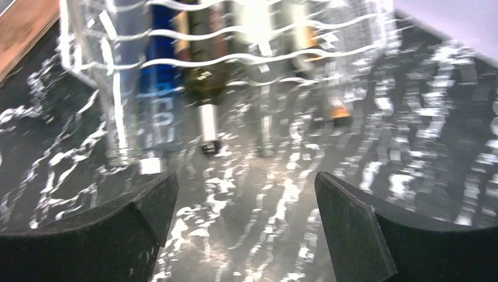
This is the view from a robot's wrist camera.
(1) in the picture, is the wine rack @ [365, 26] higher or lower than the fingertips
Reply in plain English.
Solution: In the picture, the wine rack @ [365, 26] appears higher than the fingertips.
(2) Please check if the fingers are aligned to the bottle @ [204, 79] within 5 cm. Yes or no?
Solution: No.
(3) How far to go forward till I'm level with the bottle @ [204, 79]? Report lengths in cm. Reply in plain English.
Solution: It's 22.2 cm.
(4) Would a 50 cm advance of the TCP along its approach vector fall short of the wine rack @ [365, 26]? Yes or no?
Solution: No.
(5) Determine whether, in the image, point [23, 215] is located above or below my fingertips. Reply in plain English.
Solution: Point [23, 215] appears below the fingertips in the image.
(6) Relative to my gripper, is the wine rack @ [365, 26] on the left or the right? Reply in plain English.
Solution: Right!
